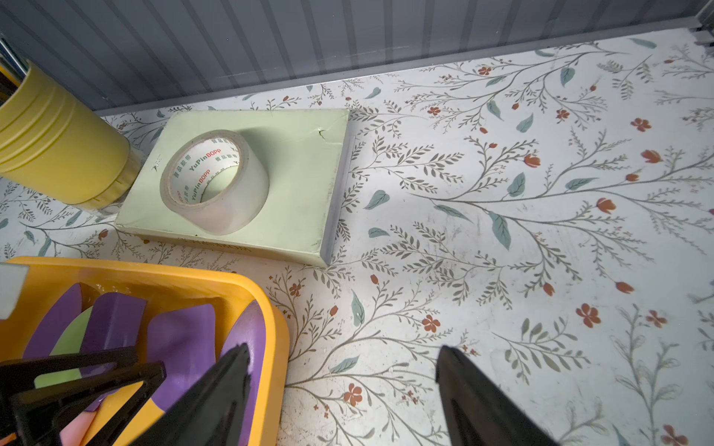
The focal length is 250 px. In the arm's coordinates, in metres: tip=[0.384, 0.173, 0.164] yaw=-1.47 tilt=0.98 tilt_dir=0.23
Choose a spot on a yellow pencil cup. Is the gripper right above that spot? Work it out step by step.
Yellow pencil cup: at (65, 155)
Spot straight below the gripper: (377, 365)
Offset right in the image ≈ -0.328 m
Offset up in the image ≈ 0.187 m
Image right, in the arm's axes = (cos(yaw), sin(yaw)) = (cos(-1.47), sin(-1.47)) = (0.101, -0.995)
Image up, in the arm's axes = (-sin(yaw), cos(yaw)) = (0.995, 0.101)
Move = offset right · image right + offset up · image up = -0.328 · (0.101, -0.995) + 0.187 · (0.995, 0.101) = (0.153, 0.345) m
Goal = tip + move = (0.384, 0.173) + (0.153, 0.345) = (0.537, 0.518) m
Length of the move = √(0.153² + 0.345²) = 0.377 m
Lined up (within 0.02 m)? 0.377 ≥ 0.02, so no
